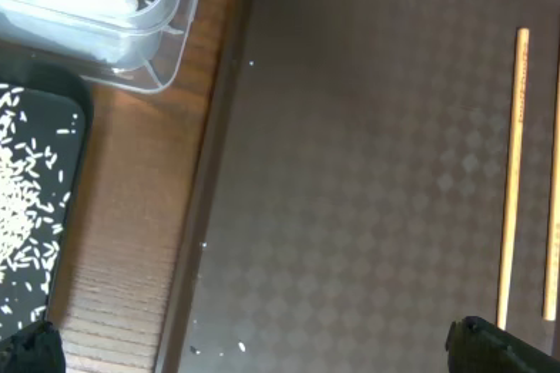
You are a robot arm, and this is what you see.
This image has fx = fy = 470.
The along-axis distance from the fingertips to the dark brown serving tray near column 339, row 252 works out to 7.5 in.
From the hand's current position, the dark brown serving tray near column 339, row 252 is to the right.
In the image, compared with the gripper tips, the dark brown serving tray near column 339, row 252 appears higher.
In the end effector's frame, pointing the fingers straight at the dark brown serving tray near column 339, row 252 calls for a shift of 2.3 in right and 4.4 in down.
